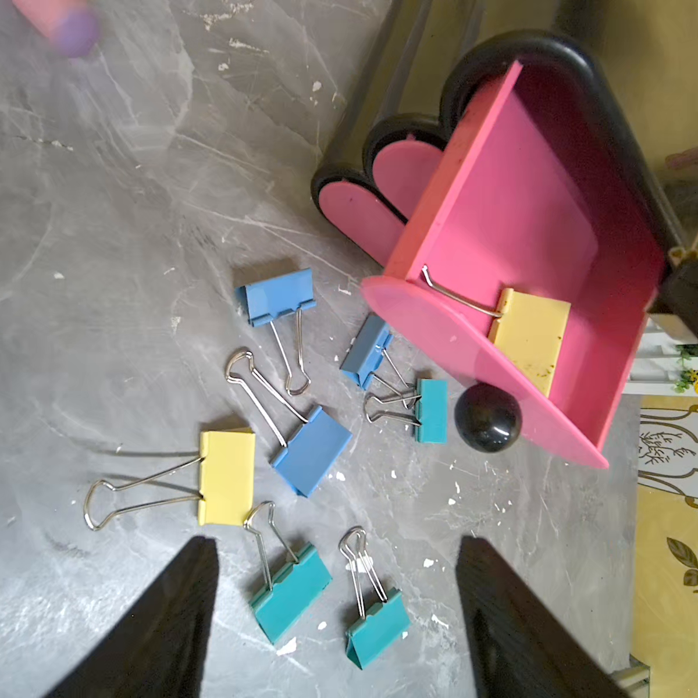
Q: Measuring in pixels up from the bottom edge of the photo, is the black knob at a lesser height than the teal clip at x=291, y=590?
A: no
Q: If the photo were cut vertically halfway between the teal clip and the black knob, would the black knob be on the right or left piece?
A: right
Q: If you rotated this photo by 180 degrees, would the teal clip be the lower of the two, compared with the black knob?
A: no
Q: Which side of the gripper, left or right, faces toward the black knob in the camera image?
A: right
